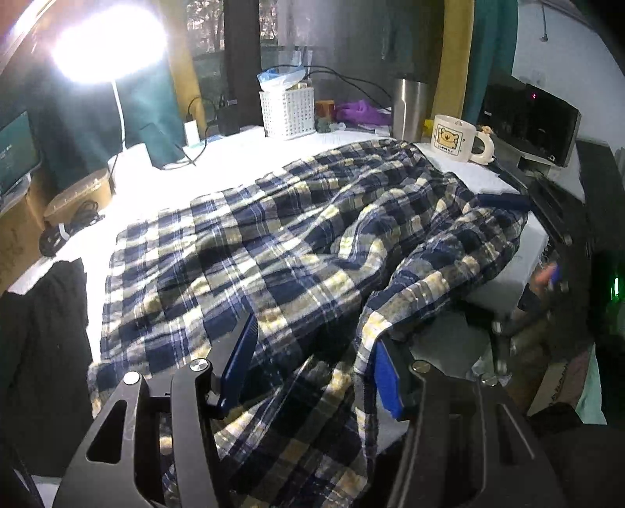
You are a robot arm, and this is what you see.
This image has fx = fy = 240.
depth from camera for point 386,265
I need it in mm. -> 167 mm.
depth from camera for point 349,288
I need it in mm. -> 146 mm.
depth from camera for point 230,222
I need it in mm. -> 234 mm.
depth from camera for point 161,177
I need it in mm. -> 375 mm.
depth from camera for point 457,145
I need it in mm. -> 362 mm.
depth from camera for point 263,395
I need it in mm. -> 119 mm.
